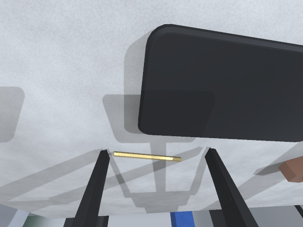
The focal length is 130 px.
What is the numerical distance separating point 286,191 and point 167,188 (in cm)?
23.9

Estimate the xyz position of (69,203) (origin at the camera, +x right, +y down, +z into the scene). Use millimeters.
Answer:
(-151, 165, 245)

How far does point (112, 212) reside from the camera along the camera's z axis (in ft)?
1.04

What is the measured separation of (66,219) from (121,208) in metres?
1.21

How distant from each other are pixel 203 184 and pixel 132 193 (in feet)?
0.38

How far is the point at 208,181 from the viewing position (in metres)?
0.19

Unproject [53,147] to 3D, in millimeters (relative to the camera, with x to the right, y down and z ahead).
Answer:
(-86, 30, 116)

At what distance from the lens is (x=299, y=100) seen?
0.258ft

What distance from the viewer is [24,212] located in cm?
34.7

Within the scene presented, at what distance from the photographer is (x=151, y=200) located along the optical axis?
25.8cm

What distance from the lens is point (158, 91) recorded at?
70mm

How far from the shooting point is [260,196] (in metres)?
0.28

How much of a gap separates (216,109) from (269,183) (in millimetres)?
230

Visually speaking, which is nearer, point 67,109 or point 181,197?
point 67,109

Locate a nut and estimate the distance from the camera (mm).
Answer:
(293, 170), 149 mm

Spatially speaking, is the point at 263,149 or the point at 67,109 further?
the point at 263,149

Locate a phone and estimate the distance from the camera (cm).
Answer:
(221, 86), 6.9 cm

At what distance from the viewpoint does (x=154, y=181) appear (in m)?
0.19
